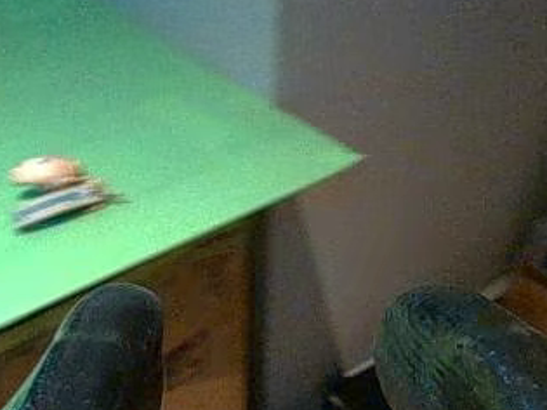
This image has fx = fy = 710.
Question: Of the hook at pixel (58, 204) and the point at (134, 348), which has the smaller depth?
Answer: The point at (134, 348)

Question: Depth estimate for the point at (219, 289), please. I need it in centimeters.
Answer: 57.6 cm

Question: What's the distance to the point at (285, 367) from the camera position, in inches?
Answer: 33.9 in

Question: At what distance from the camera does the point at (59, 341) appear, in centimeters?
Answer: 8.2 cm

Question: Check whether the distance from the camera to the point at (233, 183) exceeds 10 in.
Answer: Yes

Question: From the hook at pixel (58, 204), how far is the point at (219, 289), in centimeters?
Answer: 16.2 cm

